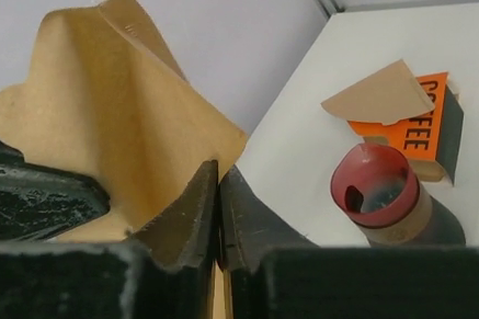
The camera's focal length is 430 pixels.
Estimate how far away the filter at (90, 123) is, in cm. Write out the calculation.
Real size ~ 5.3 cm
Edges: (29, 161), (180, 68)
Size in the image = sqrt((180 - 29)**2 + (161 - 68)**2) = 177 px
Distance = focal length * real size / size in the image = 430 * 5.3 / 177 = 12.9 cm
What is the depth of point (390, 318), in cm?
3.0
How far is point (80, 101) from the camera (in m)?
0.125
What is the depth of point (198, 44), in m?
0.700
